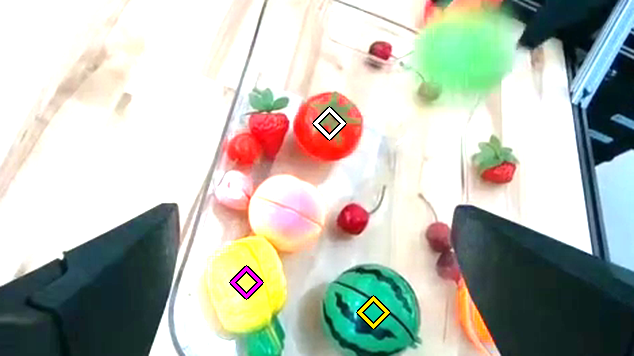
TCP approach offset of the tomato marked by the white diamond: 221 millimeters
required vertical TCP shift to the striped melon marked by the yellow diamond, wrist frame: 128 millimeters down
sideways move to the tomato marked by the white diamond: 27 millimeters right
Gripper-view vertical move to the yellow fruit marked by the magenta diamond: Down
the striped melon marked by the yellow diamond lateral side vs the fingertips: Right
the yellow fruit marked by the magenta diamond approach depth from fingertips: 119 millimeters
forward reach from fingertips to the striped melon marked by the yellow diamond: 116 millimeters
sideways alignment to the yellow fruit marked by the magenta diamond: 29 millimeters left
